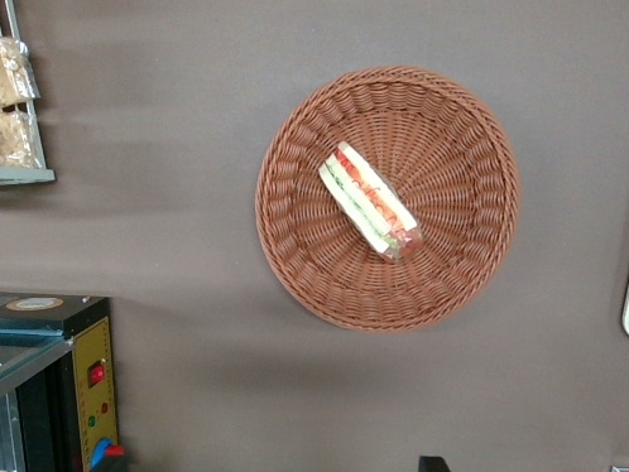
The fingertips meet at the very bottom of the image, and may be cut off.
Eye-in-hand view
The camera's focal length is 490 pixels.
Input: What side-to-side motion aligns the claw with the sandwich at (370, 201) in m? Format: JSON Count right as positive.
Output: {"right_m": 0.073}
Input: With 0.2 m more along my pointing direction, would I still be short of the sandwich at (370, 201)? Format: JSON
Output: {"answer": true}
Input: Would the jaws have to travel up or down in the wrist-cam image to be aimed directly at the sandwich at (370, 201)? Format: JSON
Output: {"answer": "up"}
